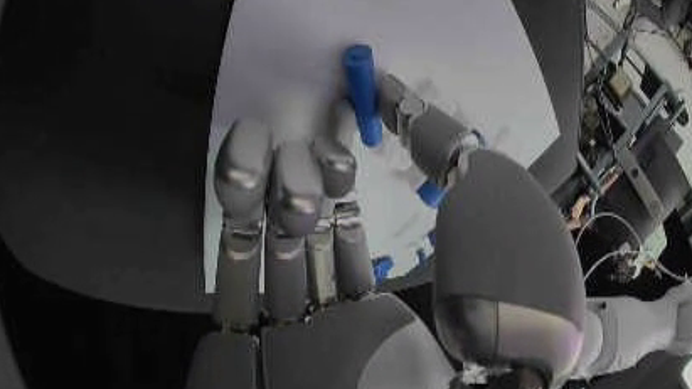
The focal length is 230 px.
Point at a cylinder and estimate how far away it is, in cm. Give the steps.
Location: (362, 91)
Edge pixels: (355, 44), (368, 147)
Apparent size = sqrt((368 - 355)^2 + (147 - 44)^2) = 104 px
True size: about 5.3 cm
Depth = focal length * true size / apparent size = 230 * 5.3 / 104 = 11.7 cm
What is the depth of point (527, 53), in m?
0.144
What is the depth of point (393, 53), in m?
0.115
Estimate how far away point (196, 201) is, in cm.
14.0
